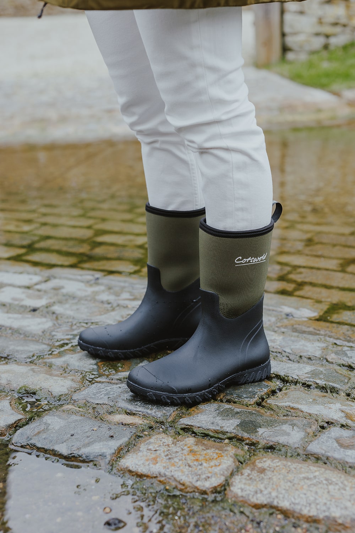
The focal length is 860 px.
1. Does a 5.2 cm opening suffice to grasp the black rubber boot seen at (x=219, y=323) across its width? (yes/no)
no
2. How long is the black rubber boot seen at (x=219, y=323) physically in centimetres? Digits only.
40
